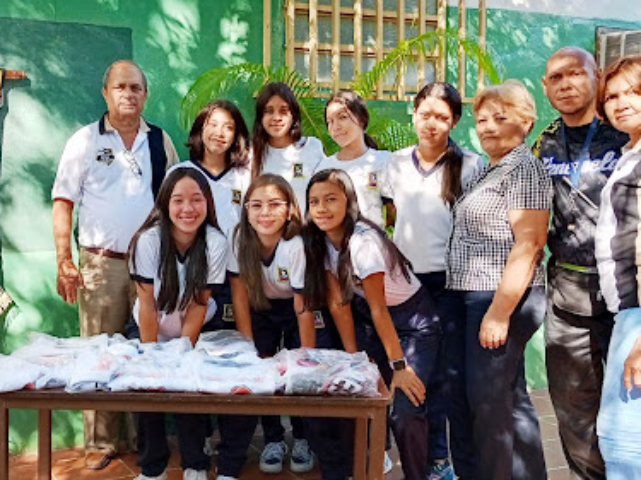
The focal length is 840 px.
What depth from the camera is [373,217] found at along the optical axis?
3879 mm

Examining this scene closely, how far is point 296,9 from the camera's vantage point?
16.3 feet

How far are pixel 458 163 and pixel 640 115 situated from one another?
92 cm

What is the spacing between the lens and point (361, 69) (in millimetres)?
5251

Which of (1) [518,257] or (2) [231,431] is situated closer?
(1) [518,257]

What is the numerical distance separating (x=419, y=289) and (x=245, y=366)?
88cm

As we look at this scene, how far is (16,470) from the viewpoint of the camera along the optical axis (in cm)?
422

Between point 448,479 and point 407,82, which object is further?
point 407,82

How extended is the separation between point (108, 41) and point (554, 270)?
2.61 metres

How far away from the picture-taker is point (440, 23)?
213 inches

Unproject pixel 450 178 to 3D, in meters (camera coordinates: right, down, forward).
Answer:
(0.54, -0.26, 3.64)

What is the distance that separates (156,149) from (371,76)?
1.25 m

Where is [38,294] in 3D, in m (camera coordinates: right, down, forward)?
(-1.52, 0.30, 4.43)

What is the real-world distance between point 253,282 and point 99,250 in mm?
996

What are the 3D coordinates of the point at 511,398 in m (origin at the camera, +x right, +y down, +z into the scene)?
(0.75, 0.63, 3.43)

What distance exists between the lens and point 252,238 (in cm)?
358

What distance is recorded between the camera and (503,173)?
3.26 m

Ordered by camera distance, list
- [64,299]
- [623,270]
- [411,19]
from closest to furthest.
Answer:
[623,270], [64,299], [411,19]

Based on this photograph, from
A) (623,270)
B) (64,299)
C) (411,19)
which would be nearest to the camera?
(623,270)

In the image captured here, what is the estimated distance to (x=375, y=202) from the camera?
3894mm

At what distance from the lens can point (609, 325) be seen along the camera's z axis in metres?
3.16

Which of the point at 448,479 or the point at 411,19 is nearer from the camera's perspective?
the point at 448,479

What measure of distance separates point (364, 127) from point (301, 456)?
65.9 inches
